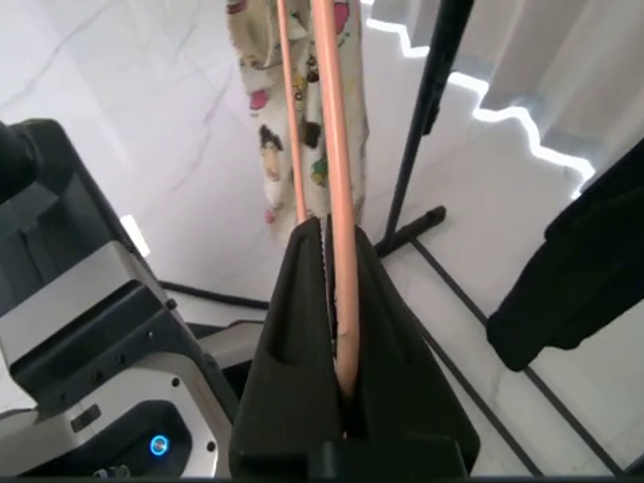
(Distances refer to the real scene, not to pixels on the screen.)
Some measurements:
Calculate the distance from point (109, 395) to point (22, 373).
Approx. 8.5 centimetres.

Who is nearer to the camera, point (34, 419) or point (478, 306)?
Point (34, 419).

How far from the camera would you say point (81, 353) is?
Approx. 38.1 centimetres.

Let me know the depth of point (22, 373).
Approx. 36.4 centimetres.

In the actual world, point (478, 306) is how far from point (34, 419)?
Approx. 101.8 centimetres.

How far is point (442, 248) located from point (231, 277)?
Approx. 57.8 centimetres.

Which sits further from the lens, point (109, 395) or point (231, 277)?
Point (231, 277).

